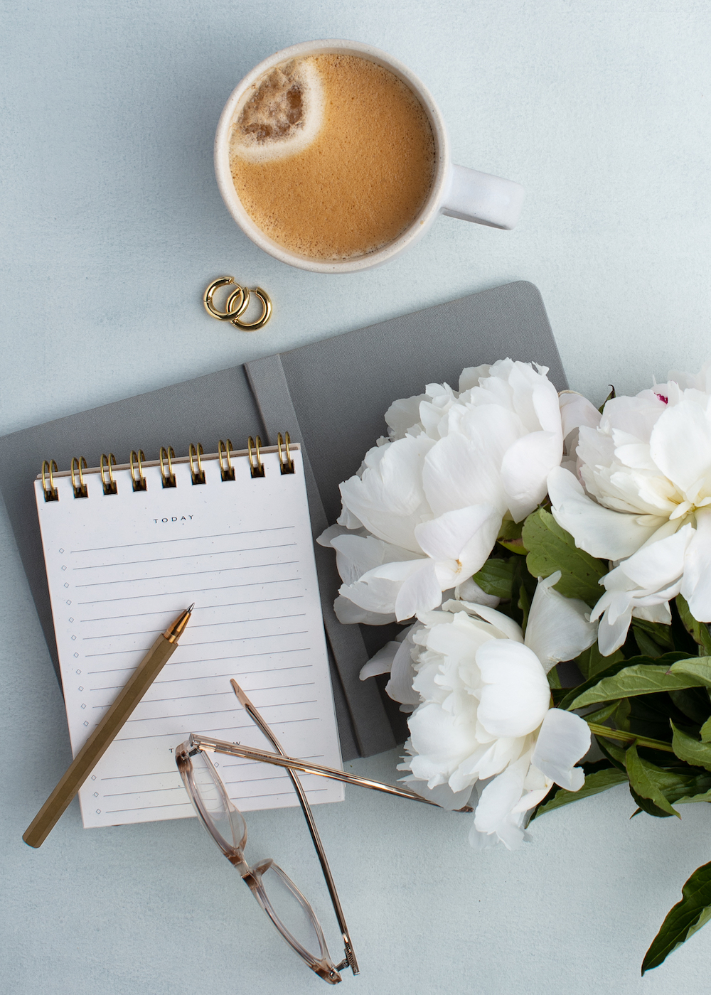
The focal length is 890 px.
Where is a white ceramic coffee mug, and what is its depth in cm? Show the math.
Location: (442, 191)
Endpoints: (218, 126), (520, 212)
Size in pixels = sqrt((520 - 218)**2 + (212 - 126)**2) = 314 px
Actual size ~ 13.0 cm
Depth = focal length * actual size / size in pixels = 890 * 13.0 / 314 = 36.8 cm
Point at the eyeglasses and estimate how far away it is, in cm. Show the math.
Location: (268, 870)
Endpoints: (232, 679), (340, 978)
Size in pixels = sqrt((340 - 232)**2 + (978 - 679)**2) = 318 px
Actual size ~ 13.9 cm
Depth = focal length * actual size / size in pixels = 890 * 13.9 / 318 = 38.9 cm
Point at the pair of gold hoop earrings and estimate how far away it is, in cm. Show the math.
Location: (237, 303)
Endpoints: (204, 293), (270, 316)
Size in pixels = sqrt((270 - 204)**2 + (316 - 293)**2) = 70 px
Actual size ~ 3.2 cm
Depth = focal length * actual size / size in pixels = 890 * 3.2 / 70 = 40.7 cm
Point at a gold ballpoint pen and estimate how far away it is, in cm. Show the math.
Location: (106, 730)
Endpoints: (28, 843), (193, 603)
Size in pixels = sqrt((193 - 28)**2 + (843 - 603)**2) = 291 px
Actual size ~ 13.0 cm
Depth = focal length * actual size / size in pixels = 890 * 13.0 / 291 = 39.8 cm
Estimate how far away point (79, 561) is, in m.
0.398
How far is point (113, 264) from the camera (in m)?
0.412
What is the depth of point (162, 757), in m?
0.405
